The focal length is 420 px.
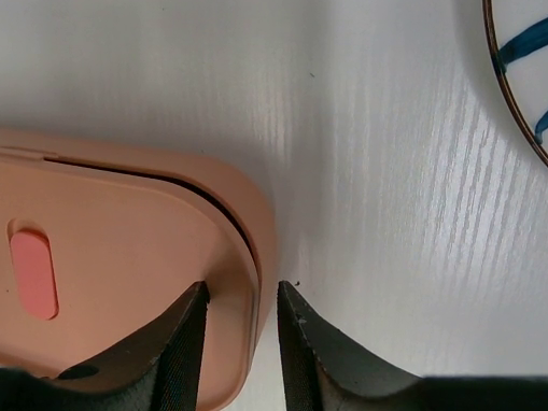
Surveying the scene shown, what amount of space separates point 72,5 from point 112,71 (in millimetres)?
31

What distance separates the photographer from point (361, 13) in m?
0.160

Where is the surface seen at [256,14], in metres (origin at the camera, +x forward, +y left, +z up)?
(0.167, 0.007, 0.074)

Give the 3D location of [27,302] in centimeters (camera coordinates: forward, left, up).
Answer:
(17.1, 10.5, -4.1)

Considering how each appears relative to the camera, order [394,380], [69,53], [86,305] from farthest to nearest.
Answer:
[69,53]
[86,305]
[394,380]

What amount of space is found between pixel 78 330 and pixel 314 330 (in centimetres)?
11.9

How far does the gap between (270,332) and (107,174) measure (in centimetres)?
11.3

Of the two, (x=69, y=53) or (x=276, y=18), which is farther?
(x=69, y=53)

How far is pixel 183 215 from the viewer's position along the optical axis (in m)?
0.138

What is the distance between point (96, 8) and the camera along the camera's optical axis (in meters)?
0.179

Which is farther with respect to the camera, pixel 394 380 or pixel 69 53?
pixel 69 53

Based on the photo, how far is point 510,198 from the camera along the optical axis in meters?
0.168

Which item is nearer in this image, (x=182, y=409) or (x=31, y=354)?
(x=182, y=409)

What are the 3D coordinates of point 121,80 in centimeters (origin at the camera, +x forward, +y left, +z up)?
(18.6, 6.8, 5.5)

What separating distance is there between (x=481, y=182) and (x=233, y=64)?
0.109 meters

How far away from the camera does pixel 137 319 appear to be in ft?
0.524

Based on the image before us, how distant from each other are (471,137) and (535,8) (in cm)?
4.4

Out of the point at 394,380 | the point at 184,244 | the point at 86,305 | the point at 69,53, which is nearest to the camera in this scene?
the point at 394,380

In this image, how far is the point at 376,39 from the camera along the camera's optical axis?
6.36 inches

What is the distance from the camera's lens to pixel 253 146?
0.599 ft

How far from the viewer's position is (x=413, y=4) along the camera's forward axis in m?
0.156

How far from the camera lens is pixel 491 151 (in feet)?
0.539

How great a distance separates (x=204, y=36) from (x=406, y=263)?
127mm
